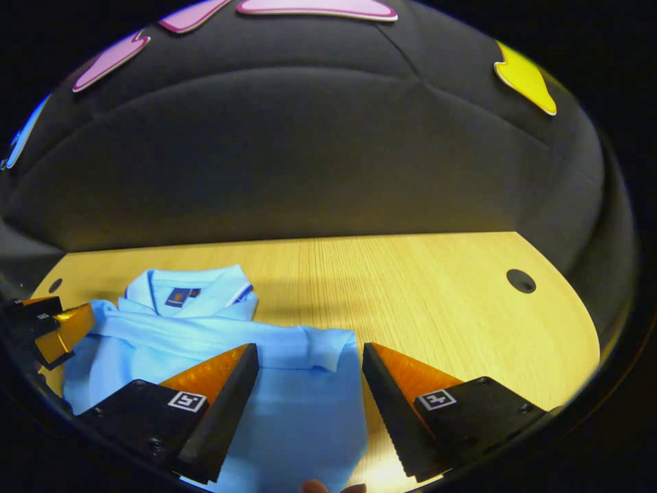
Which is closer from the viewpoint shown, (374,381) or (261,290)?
(374,381)

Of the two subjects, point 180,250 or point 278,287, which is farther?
point 180,250

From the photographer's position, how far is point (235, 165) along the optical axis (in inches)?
7.50

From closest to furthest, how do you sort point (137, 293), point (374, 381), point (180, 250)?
point (374, 381), point (137, 293), point (180, 250)

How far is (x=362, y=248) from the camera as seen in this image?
0.287 meters

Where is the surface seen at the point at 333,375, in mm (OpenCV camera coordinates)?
(6, 106, 134)

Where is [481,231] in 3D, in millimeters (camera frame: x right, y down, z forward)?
(273, -33, 320)

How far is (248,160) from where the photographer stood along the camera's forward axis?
0.189 m

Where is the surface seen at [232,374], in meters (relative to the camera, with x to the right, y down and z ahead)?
(-0.051, 0.079, 0.092)

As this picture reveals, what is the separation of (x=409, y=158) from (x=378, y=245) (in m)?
0.136

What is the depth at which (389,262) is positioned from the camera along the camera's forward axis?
261 mm

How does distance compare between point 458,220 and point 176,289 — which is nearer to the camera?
point 176,289

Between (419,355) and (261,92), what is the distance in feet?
0.945

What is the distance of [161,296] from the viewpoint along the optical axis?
20.2cm

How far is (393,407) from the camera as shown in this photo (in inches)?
2.83

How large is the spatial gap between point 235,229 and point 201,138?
14.3 centimetres

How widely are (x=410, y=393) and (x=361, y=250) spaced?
0.718 feet

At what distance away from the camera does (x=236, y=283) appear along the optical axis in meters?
0.220

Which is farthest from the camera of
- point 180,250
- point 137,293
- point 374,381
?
point 180,250

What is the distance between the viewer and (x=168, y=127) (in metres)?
0.136

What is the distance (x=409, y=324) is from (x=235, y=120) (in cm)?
26.5

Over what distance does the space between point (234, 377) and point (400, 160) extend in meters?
0.255

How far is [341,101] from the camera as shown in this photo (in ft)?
0.510
